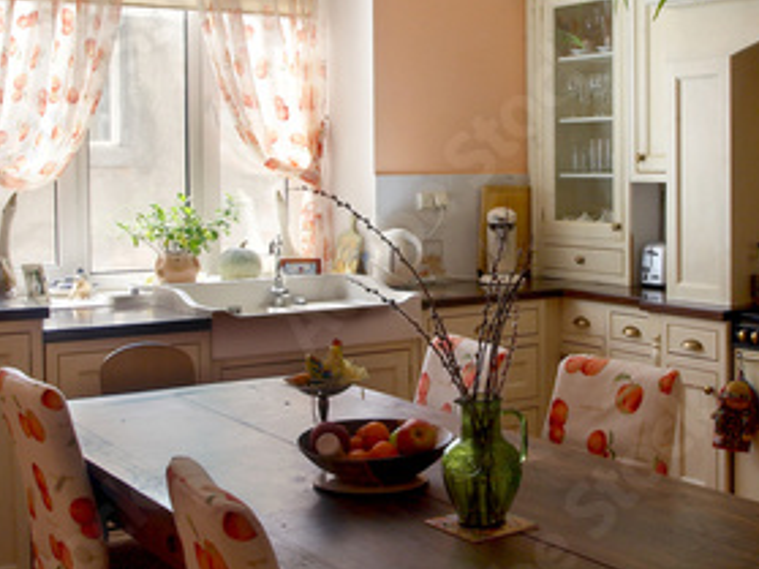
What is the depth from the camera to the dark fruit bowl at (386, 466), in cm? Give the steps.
Opposite edges: (297, 442), (451, 442)
True size parallel to the image plane ≈ 32.0 cm
Size in pixels = 451 − 297 = 154 px
Focal length ≈ 1160 px
Distance = focal length × true size ÷ size in pixels = 1160 × 32.0 ÷ 154 = 241.0 cm
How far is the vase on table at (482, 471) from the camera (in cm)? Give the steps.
Opposite edges: (482, 397), (482, 531)
True size parallel to the image plane ≈ 25.0 cm
Size in pixels = 531 − 397 = 134 px
Distance = focal length × true size ÷ size in pixels = 1160 × 25.0 ÷ 134 = 216.4 cm
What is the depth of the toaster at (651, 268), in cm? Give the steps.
Opposite edges: (652, 242), (652, 288)
True size parallel to the image plane ≈ 19.9 cm
Size in pixels = 288 − 242 = 46 px
Distance = focal length × true size ÷ size in pixels = 1160 × 19.9 ÷ 46 = 501.8 cm
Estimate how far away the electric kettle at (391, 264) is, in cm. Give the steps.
Opposite edges: (393, 227), (393, 287)
True size parallel to the image plane ≈ 26.2 cm
Size in pixels = 287 − 227 = 60 px
Distance = focal length × true size ÷ size in pixels = 1160 × 26.2 ÷ 60 = 506.5 cm
